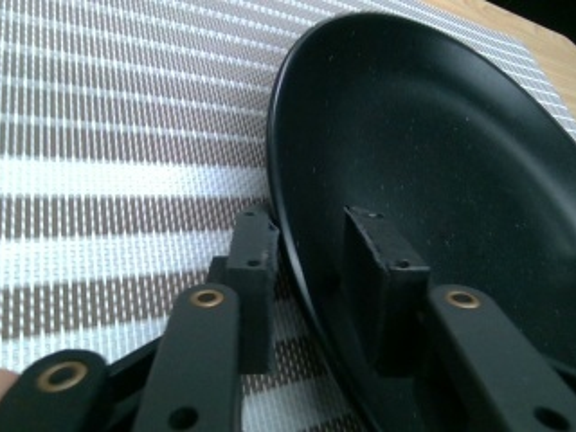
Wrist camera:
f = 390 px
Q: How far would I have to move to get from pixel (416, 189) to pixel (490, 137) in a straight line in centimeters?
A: I get 7.7 centimeters.
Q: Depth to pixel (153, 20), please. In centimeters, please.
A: The depth is 14.2 centimeters.
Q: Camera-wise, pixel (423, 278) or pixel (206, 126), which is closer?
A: The nearer one is pixel (423, 278).
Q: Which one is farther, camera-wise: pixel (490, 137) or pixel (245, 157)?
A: Probably pixel (490, 137).
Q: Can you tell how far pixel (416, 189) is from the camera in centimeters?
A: The camera is 16.4 centimeters from pixel (416, 189).
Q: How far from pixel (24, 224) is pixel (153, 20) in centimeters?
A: About 9.2 centimeters.
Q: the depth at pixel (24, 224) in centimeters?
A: Its depth is about 9.0 centimeters.
